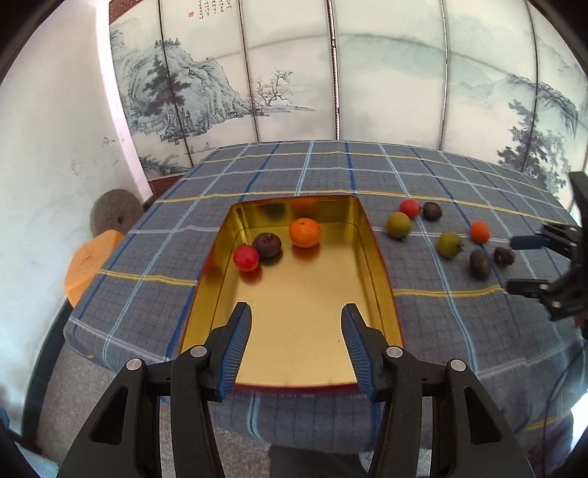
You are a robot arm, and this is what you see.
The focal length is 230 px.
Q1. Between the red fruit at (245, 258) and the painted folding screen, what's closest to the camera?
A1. the red fruit

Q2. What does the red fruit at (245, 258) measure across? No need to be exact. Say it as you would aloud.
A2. three centimetres

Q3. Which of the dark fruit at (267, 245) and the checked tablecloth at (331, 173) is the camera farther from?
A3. the checked tablecloth

